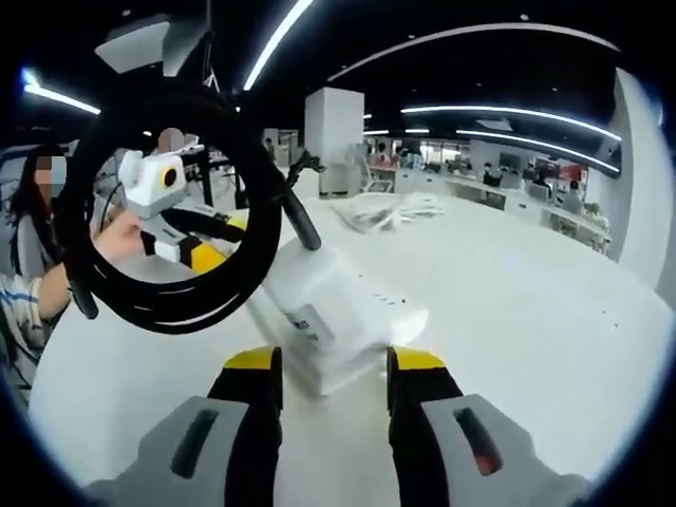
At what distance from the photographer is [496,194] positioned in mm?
2082

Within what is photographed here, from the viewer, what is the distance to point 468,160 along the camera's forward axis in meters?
3.977

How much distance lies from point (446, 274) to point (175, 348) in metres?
0.288

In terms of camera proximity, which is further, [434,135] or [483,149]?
[434,135]

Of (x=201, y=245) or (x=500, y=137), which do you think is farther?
(x=500, y=137)

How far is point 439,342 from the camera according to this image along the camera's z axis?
0.147 m

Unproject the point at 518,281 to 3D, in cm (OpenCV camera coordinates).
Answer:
(25.0, 3.8, 23.0)

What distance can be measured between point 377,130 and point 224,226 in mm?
5751

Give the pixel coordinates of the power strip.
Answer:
(332, 312)

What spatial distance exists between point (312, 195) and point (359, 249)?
1.765 metres

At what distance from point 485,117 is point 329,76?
11.105 ft

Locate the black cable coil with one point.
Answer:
(252, 247)

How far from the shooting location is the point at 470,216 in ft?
1.867

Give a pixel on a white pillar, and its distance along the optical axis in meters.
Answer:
(332, 142), 4.016 meters

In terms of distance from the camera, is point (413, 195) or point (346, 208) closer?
point (413, 195)

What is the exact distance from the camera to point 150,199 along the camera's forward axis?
0.175 meters

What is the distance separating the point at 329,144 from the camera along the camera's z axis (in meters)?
4.013

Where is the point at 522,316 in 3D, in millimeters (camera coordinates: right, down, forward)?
(193, 65, 165)

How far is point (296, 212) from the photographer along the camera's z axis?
0.299ft

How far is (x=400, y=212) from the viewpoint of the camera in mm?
381
